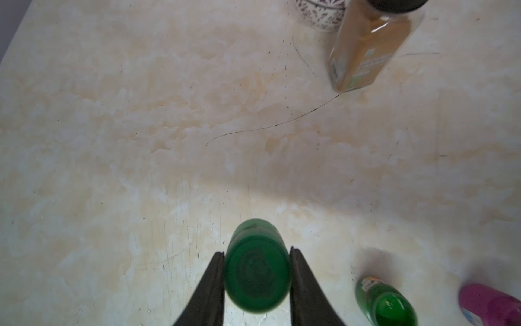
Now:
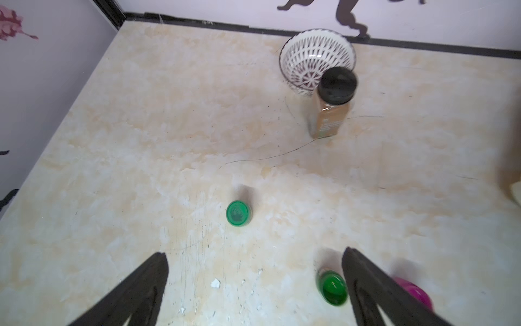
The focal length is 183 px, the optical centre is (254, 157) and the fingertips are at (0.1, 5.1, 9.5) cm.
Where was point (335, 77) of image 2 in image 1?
out of view
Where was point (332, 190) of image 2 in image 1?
[370, 164]
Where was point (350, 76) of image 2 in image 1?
out of view
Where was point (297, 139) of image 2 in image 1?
[314, 95]
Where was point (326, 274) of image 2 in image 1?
[377, 291]
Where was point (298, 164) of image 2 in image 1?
[319, 131]
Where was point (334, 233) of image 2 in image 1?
[377, 225]
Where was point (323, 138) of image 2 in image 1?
[352, 90]
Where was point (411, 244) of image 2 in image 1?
[492, 234]
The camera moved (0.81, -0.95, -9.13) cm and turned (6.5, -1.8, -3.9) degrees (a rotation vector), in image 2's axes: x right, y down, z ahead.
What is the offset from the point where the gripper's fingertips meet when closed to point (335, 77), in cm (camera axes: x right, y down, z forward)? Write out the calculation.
Same point in image 1: out of view, so can't triangulate
Estimated depth ~ 21.7 cm
Right of the camera ~ 9.7 cm
Down from the camera ~ -8.8 cm
Offset = (right, down, depth) - fingertips = (9.7, -8.8, 21.7) - (0.1, 5.1, 9.5) = (9.6, -13.9, 12.2) cm
If I closed now, would that point be between the fingertips? no
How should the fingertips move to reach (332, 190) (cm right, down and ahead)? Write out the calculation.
Same point in image 1: (370, 164)
Lens distortion: small
Corrected for the turn = (370, 164) rotated by (-6.5, 1.8, 3.9) degrees = (378, 194)
Disparity in x = 378 - 332 = 46 px
Pixels from centre = 378 - 254 = 124 px
Depth = (focal length * move right - pixels from centre * move ahead) / disparity = (183 * 0.81 - 124 * (-9.13)) / 46 = (148.23 - (-1132.12)) / 46 = 1280.35 / 46 = 27.8 cm
Right of the camera ~ 11.9 cm
Down from the camera ~ 4.7 cm
Offset = (right, down, depth) - fingertips = (11.9, 4.7, 27.8) - (0.1, 5.1, 9.5) = (11.8, -0.4, 18.3) cm
If I closed now, would that point be between the fingertips? no
